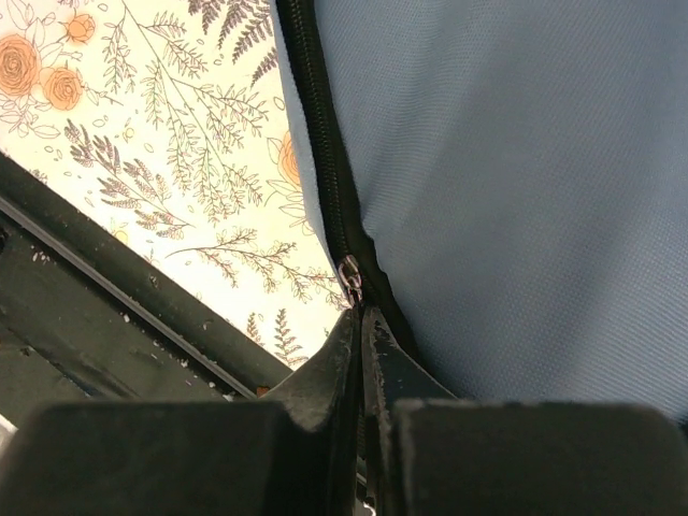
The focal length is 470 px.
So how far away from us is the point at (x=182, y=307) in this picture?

about 304 mm

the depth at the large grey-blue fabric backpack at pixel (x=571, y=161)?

about 195 mm

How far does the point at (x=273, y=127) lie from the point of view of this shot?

about 273 mm

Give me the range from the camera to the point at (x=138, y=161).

about 297 mm

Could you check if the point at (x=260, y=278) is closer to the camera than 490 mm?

yes

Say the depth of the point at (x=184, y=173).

about 290 mm

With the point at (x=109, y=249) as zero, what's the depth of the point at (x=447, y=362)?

about -112 mm

